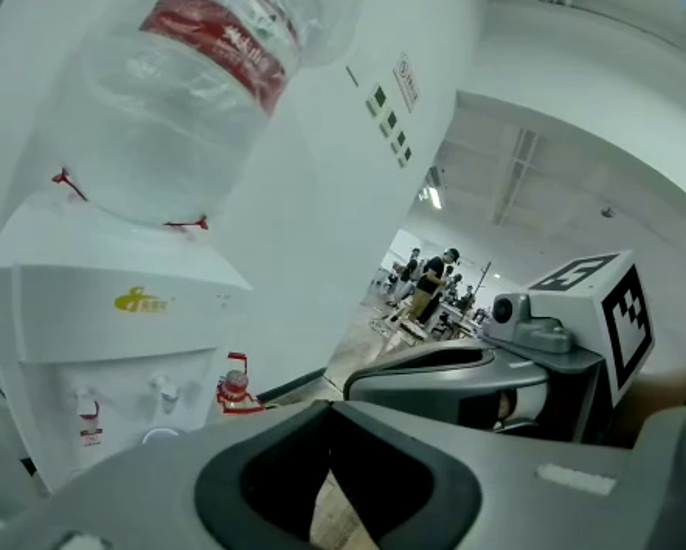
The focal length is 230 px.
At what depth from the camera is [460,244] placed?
16.277 feet

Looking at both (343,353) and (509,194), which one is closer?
(343,353)

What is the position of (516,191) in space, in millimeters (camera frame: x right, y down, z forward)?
(3190, -1555, 3754)

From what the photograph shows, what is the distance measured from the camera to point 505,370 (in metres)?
0.100

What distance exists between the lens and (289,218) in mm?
685

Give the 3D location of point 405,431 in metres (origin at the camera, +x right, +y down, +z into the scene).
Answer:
(0.023, 0.055, 0.073)

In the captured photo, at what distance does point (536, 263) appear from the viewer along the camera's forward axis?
14.062 feet

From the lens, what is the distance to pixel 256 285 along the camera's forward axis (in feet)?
2.298

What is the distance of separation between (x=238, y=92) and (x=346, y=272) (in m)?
0.986

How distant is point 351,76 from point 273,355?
107.5cm

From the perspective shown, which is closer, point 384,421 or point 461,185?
point 384,421

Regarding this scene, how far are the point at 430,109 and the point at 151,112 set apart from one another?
1316 mm

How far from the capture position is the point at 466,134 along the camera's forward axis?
3.202m

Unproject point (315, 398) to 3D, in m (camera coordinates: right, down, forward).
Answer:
(-0.168, 0.801, 1.395)

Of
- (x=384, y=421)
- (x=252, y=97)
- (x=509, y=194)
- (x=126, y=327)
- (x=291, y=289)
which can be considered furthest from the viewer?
(x=509, y=194)

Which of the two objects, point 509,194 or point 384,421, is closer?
point 384,421

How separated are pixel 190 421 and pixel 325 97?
0.830 m

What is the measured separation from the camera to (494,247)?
4.757m

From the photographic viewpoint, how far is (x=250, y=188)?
53.3 cm

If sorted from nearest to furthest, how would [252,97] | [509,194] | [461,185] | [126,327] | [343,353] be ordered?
[126,327]
[252,97]
[343,353]
[509,194]
[461,185]

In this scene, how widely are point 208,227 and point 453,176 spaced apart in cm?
510.5

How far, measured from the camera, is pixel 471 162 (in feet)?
12.347

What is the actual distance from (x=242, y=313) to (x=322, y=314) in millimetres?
861
